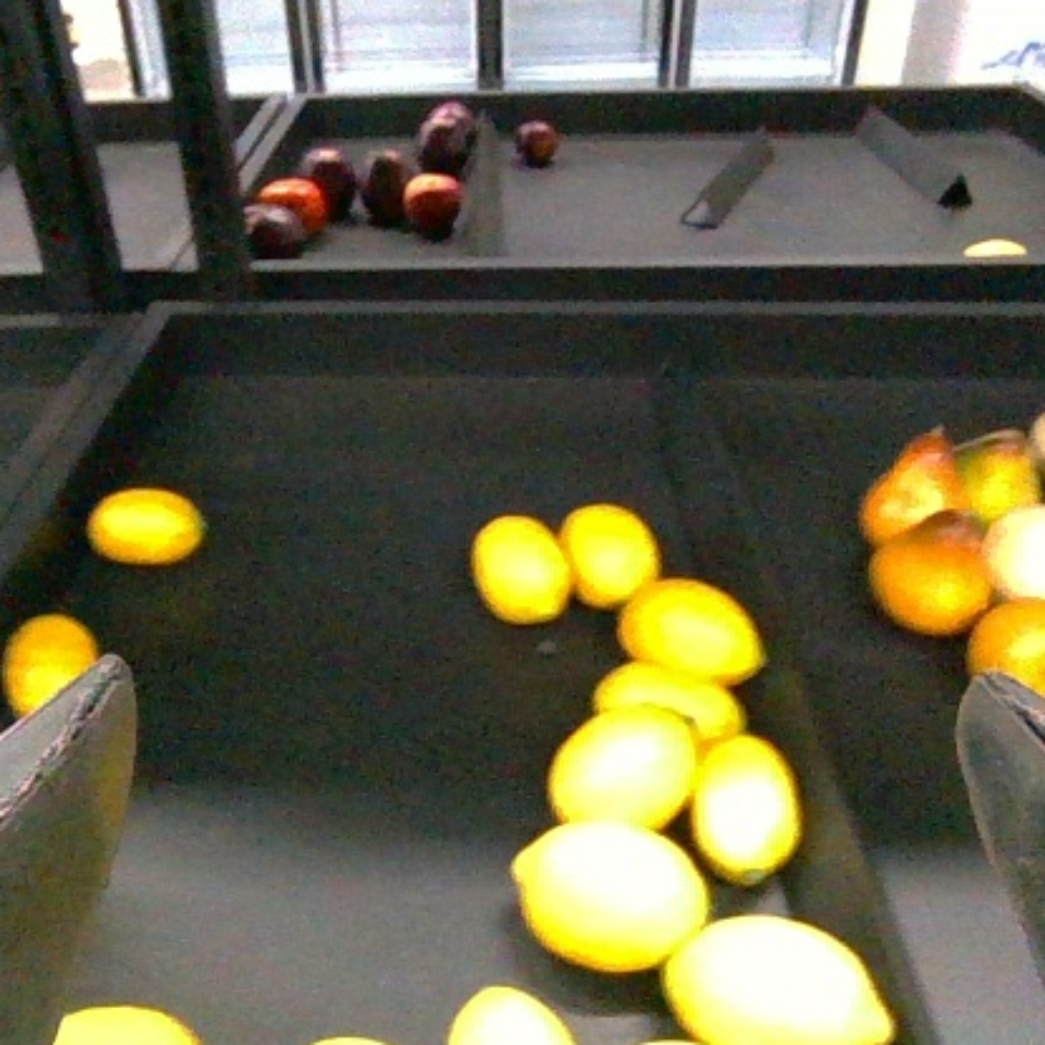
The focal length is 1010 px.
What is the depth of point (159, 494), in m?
0.776
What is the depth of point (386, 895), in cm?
52.7
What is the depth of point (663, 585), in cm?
66.6
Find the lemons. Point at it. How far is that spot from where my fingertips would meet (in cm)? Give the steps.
Where the fingertips would meet: pixel (543, 700), depth ≈ 10.0 cm
Lemons: pixel (613, 892), depth ≈ 46.2 cm
Forward = object depth - fingertip depth = 46.2 - 10.0 = 36.2 cm
Right of the fingertips ≈ 6.1 cm
Down from the fingertips ≈ 17.1 cm
Distance = √(forward² + right² + down²) = √(36.2² + 6.1² + 17.1²) = 40.5 cm
